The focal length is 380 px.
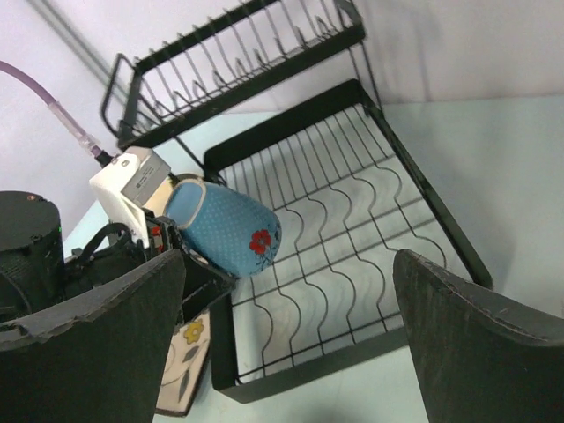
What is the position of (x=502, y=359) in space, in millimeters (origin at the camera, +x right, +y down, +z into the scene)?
(43, 29, 72)

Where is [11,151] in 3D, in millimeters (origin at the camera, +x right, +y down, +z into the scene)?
(-531, -119, 746)

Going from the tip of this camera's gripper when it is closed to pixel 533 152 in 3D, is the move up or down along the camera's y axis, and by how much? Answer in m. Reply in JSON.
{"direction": "up", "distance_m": 0.091}

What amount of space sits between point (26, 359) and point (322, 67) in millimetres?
633

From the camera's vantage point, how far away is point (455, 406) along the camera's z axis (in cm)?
9.4

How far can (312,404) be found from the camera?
39.6 cm

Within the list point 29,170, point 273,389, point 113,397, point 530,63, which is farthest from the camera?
point 29,170

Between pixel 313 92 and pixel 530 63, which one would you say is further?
pixel 313 92

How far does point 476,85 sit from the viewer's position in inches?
21.32

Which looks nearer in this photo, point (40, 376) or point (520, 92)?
point (40, 376)

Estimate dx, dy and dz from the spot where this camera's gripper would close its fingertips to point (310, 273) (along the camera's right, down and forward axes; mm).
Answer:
(34, 58, 319)

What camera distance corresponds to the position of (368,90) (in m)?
0.626

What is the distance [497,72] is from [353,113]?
0.211 meters

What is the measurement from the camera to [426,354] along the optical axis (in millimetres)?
112

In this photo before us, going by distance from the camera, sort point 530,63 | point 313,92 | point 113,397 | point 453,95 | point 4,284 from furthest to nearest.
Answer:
point 313,92, point 453,95, point 530,63, point 4,284, point 113,397

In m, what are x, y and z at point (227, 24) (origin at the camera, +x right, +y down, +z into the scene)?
(-0.071, -0.248, 0.501)

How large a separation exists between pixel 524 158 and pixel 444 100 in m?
0.167

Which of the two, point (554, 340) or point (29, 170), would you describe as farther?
point (29, 170)

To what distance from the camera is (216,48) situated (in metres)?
0.684

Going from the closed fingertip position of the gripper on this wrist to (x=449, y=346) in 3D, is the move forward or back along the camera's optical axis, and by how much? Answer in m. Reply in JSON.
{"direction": "back", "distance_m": 0.053}

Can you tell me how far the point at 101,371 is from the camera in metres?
0.087

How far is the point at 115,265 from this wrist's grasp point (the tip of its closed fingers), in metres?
0.198

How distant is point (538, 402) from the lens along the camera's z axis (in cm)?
6.3

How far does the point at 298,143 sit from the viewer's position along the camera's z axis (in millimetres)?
633

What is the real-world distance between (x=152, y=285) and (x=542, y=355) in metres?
0.100

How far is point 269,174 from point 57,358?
55.3cm
